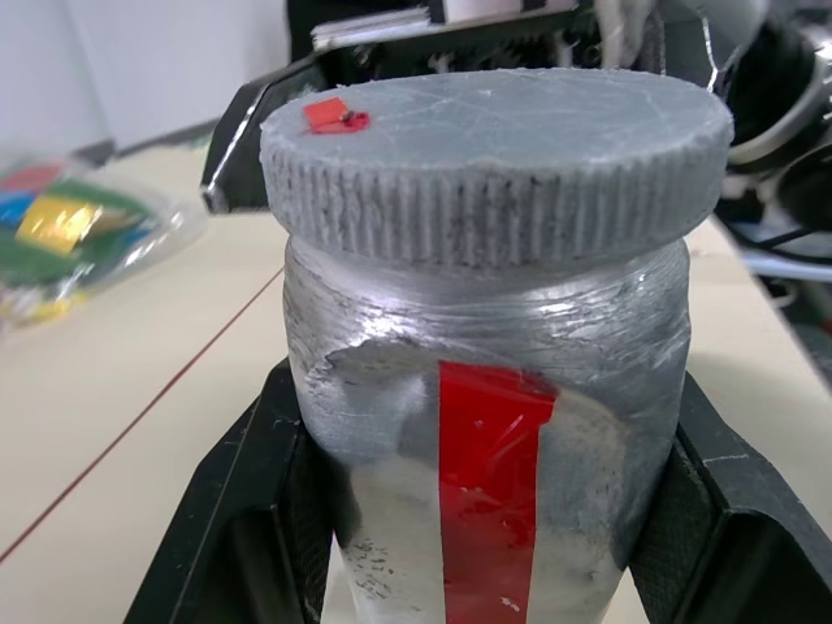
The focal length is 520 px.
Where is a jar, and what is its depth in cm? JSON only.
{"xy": [486, 286], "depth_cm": 5.1}
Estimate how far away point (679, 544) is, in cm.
6.2
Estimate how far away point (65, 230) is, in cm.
35.0
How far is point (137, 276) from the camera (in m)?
0.415
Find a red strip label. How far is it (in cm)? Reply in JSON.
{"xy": [495, 410], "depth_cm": 5.5}
